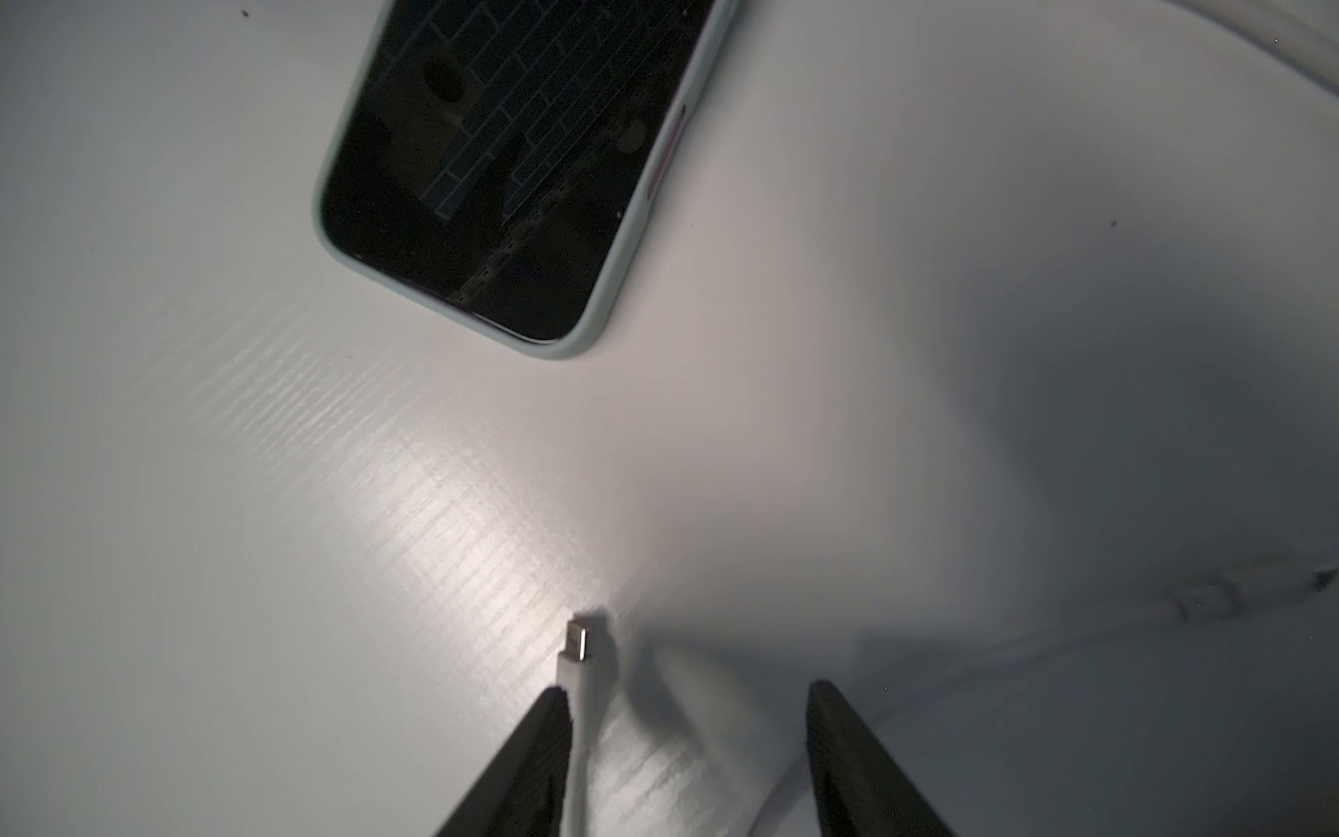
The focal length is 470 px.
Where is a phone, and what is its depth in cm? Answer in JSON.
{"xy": [518, 111], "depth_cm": 11.0}
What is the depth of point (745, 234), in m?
0.116
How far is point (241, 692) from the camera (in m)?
0.120
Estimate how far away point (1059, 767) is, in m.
0.108
